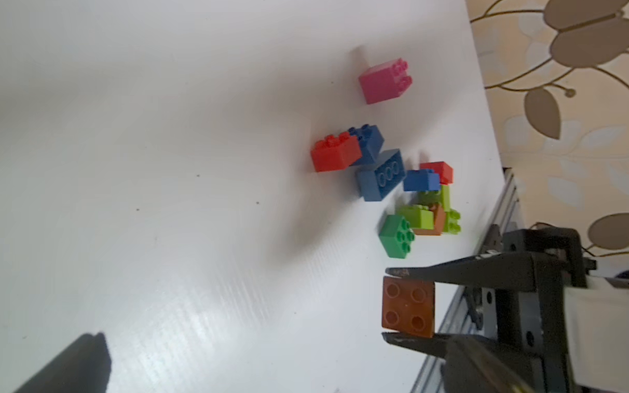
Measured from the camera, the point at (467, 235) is 60 cm away.
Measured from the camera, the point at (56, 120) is 16 cm away.
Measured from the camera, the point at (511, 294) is 24 cm away.
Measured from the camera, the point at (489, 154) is 72 cm away.
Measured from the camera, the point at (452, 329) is 53 cm away.
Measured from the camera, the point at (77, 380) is 8 cm away.
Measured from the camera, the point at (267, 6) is 27 cm away.
